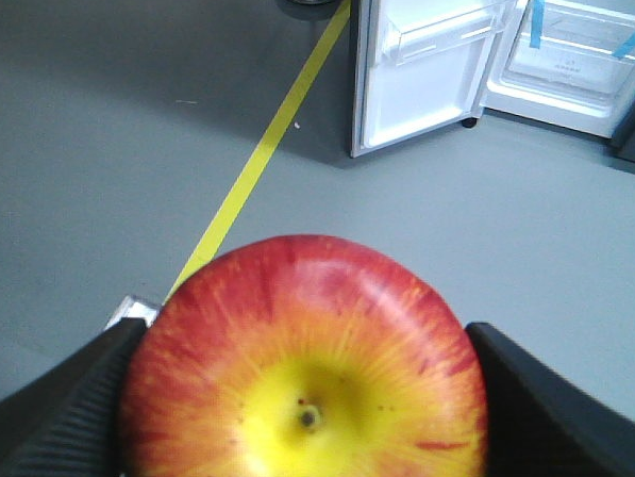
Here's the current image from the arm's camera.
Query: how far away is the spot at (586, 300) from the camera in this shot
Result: 1.23 meters
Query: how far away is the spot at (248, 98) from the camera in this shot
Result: 1.60 meters
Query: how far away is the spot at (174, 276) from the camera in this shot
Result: 1.30 meters
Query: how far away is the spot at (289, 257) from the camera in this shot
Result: 0.11 meters
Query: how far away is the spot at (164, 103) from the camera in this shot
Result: 1.60 meters
